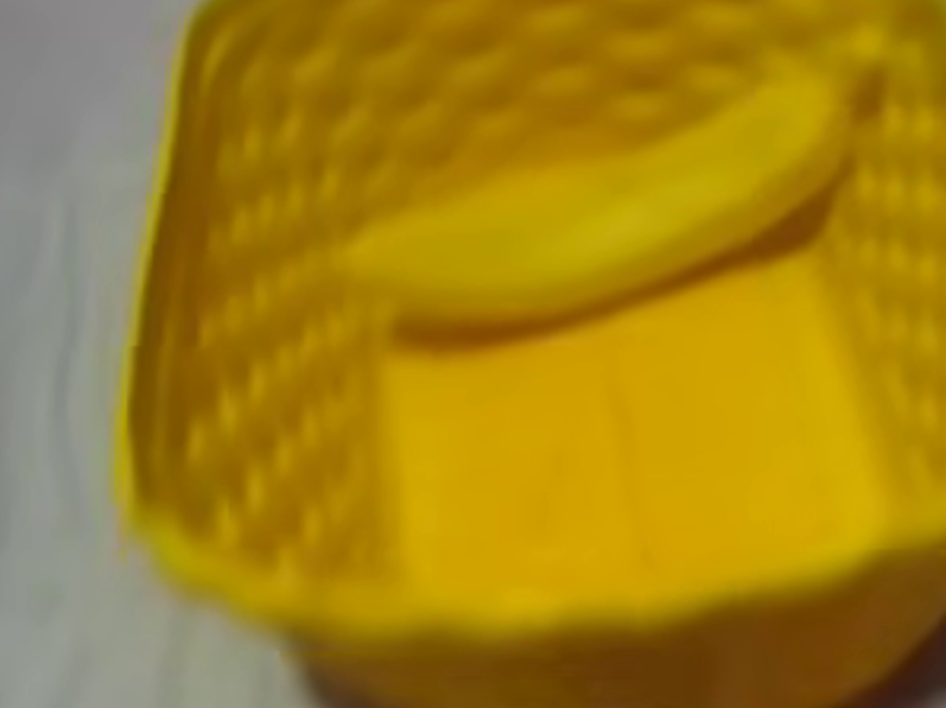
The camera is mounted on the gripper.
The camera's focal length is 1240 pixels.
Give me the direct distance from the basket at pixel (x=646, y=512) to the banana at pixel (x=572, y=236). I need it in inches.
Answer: roughly 3 inches
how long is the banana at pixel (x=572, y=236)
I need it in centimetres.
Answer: 14 centimetres.
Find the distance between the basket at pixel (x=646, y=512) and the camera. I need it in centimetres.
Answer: Roughly 31 centimetres from the viewpoint.
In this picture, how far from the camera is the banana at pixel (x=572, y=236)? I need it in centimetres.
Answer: The depth is 34 centimetres.
